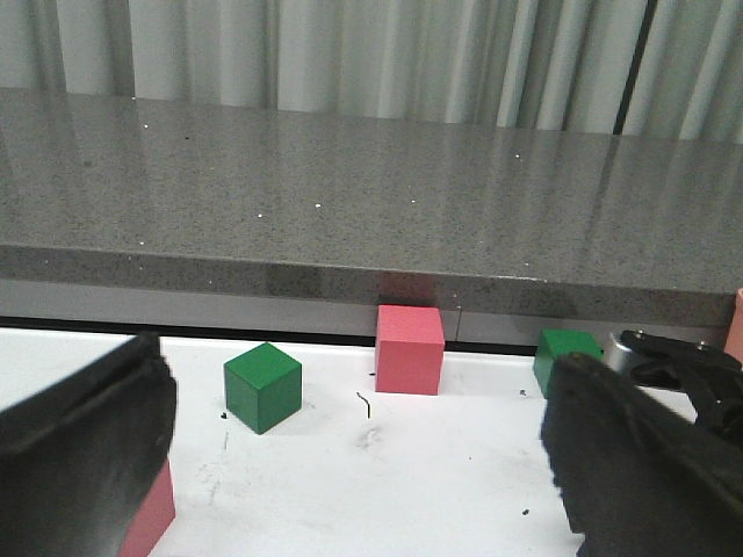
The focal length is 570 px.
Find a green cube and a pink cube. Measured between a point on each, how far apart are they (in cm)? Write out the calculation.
Green cube: at (264, 386), depth ≈ 46.2 cm
Pink cube: at (409, 349), depth ≈ 51.3 cm
Offset in the image plane ≈ 12.3 cm
Depth offset = 51.3 - 46.2 = 5.1 cm
Total distance = √(offset in the image plane² + depth offset²) = √(12.3² + 5.1²) = 13.3 cm
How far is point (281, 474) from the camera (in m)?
0.446
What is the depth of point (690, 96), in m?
1.118
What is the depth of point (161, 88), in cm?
111.9
